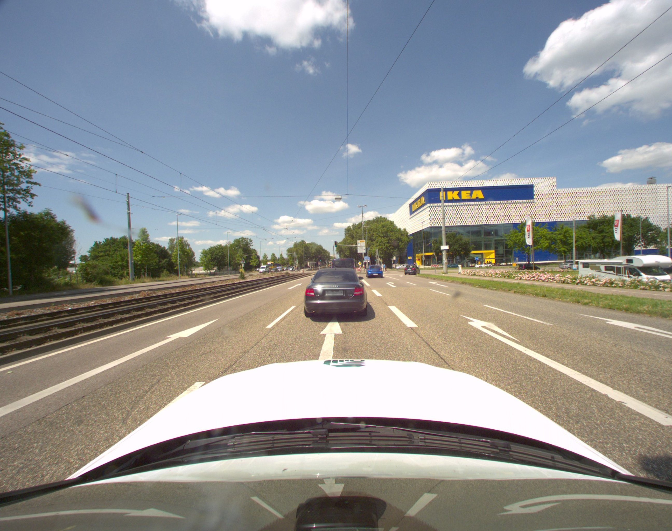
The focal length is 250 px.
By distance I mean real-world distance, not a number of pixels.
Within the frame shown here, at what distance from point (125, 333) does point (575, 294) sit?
576 inches

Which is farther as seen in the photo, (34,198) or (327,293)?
(34,198)

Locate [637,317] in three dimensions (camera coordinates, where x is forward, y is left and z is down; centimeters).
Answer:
(662, -781, 139)

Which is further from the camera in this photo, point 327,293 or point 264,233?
point 264,233

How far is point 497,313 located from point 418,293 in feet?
16.9

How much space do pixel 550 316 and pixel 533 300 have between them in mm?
3564

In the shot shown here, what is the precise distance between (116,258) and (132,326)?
84.8 metres

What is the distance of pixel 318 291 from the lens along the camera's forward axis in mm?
6633

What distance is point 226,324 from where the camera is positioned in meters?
6.58

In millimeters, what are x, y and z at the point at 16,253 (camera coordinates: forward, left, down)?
(21739, 28062, -848)

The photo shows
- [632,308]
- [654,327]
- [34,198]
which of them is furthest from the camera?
[34,198]

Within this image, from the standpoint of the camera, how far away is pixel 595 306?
8288 mm

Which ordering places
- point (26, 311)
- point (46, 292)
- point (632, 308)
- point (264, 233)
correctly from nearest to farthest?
point (632, 308) → point (26, 311) → point (46, 292) → point (264, 233)

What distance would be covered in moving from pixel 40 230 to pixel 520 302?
3676cm

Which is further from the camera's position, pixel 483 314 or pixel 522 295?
pixel 522 295

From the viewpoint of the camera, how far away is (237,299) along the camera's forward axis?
39.0 ft

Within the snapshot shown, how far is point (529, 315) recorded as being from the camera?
7135mm

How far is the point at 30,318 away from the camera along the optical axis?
9.23m

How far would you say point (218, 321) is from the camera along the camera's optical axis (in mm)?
7139

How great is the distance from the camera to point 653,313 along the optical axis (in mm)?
6871

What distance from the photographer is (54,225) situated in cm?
2254

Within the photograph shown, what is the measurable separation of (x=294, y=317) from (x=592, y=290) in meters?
12.9

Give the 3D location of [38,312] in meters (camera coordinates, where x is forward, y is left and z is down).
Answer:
(10.35, 12.44, 1.98)
